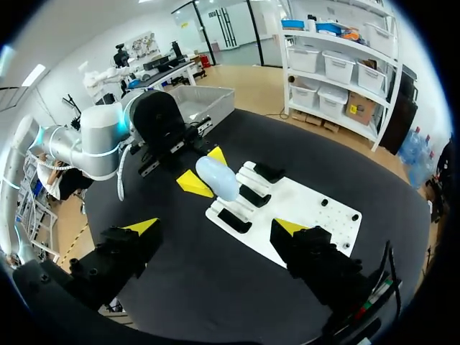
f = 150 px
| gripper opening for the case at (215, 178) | 2.7 centimetres |
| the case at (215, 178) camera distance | 14.9 centimetres |
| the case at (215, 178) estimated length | 5.7 centimetres |
